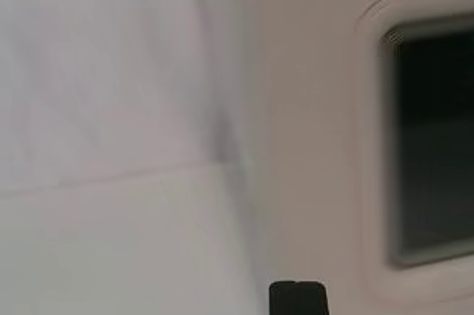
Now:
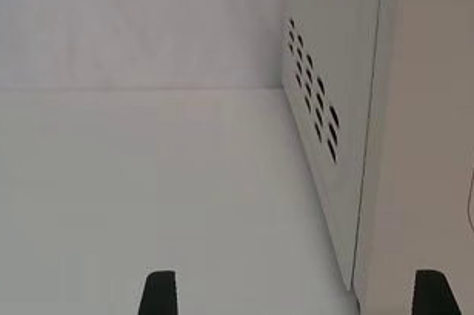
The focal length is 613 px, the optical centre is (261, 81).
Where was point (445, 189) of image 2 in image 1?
[341, 264]
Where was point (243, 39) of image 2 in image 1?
[187, 122]
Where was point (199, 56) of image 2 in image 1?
[148, 144]
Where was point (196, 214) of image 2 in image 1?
[153, 302]
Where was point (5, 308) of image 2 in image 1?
out of view
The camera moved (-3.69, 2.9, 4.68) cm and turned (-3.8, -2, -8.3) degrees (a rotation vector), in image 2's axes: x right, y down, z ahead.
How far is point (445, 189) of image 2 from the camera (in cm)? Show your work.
Same point in image 1: (341, 264)
Lens distortion: small
Without the rotation = (341, 264) rotated by (3.8, 2, 8.3) degrees = (337, 232)
Disparity in x = 337 − 445 = -108 px
Pixels from centre = 337 − 261 = 76 px
Depth = (focal length × move right − pixels from centre × move ahead) ÷ disparity = (613 × (-3.69) − 76 × 4.68) ÷ (-108) = (-2261.97 − 355.68) ÷ (-108) = -2617.65 ÷ (-108) = 24.2 cm
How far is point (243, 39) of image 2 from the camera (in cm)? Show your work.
Same point in image 1: (187, 122)
Lens distortion: small
Without the rotation = (187, 122) rotated by (3.8, 2, 8.3) degrees = (206, 72)
Disparity in x = 206 − 243 = -37 px
Pixels from centre = 206 − 261 = -55 px
Depth = (focal length × move right − pixels from centre × move ahead) ÷ disparity = (613 × (-3.69) − (-55) × 4.68) ÷ (-37) = (-2261.97 − (-257.4)) ÷ (-37) = -2004.57 ÷ (-37) = 54.2 cm
